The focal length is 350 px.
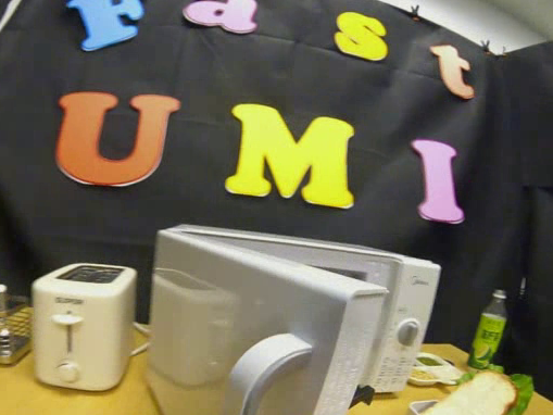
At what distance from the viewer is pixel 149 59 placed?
2.822 feet

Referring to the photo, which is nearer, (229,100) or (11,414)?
(11,414)

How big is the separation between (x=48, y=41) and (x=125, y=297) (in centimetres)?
93.6

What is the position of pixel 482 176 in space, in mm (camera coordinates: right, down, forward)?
(729, -167, 1069)

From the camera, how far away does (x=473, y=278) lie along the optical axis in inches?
39.96

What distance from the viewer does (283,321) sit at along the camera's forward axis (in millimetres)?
169

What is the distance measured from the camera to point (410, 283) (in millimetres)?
467

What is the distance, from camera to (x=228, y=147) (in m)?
0.886

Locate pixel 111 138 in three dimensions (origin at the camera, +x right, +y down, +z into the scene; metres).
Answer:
(-0.402, -0.218, 0.801)

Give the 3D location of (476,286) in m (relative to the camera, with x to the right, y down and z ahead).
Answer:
(0.692, 0.248, 1.015)

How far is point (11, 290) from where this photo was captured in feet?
2.229

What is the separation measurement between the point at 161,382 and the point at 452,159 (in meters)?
1.092

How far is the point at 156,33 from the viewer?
2.875 feet

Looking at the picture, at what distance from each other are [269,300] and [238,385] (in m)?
0.055

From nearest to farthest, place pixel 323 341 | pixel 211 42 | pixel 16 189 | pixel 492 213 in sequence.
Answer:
pixel 323 341 < pixel 16 189 < pixel 211 42 < pixel 492 213

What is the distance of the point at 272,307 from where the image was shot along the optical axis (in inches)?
6.99

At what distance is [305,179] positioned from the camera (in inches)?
36.76

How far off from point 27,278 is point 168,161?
0.504 meters

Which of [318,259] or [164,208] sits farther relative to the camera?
[164,208]

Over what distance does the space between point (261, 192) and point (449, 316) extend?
0.739 metres

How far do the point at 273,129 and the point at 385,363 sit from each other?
707 mm

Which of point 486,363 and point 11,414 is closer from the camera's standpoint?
point 11,414

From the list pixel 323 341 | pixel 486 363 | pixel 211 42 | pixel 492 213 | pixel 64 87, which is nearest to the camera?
pixel 323 341
